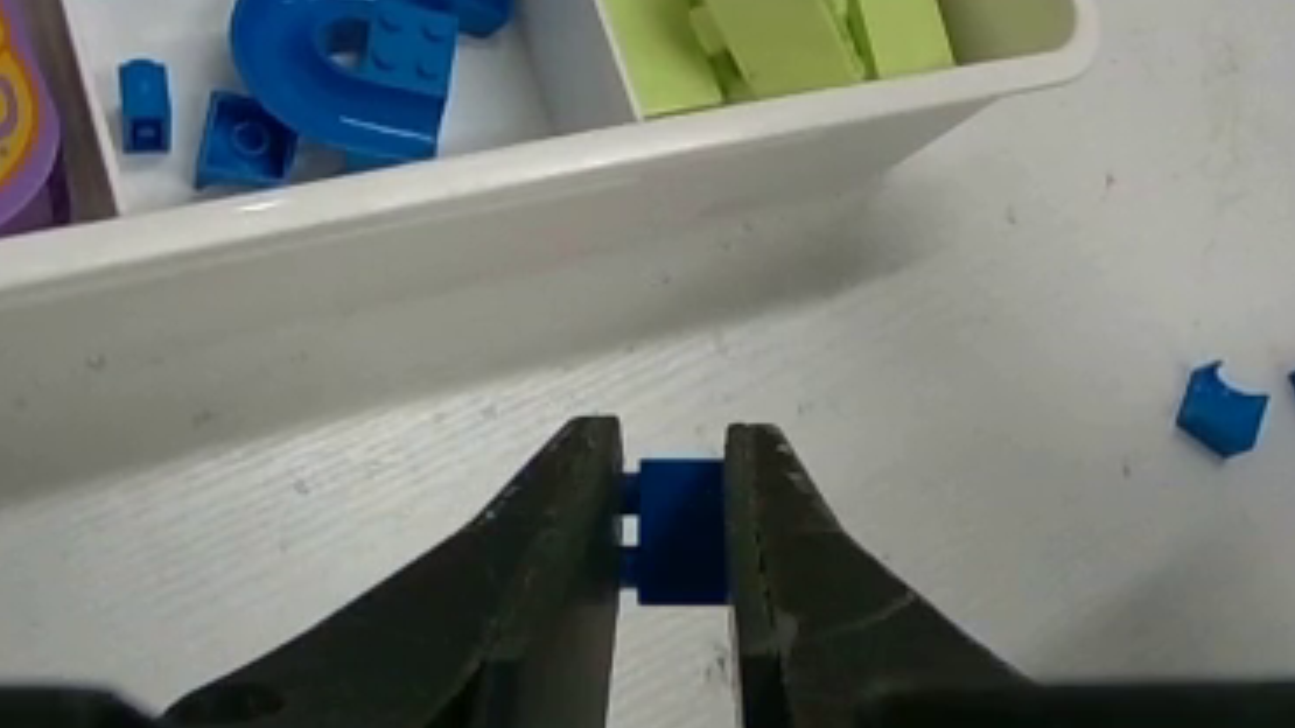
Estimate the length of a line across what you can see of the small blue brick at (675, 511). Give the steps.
Physical size: about 1.5 cm
Endpoints: (675, 460), (675, 603)
Size in the image = 603 - 460 = 143 px
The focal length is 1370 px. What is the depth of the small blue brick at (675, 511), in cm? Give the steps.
Depth = focal length * physical size / size in the image = 1370 * 1.5 / 143 = 14.4 cm
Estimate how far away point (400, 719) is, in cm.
7.1
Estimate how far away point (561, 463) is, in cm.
12.9
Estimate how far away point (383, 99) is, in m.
0.246
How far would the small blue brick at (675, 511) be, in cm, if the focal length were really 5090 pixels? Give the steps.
Depth = focal length * physical size / size in the image = 5090 * 1.5 / 143 = 53.4 cm
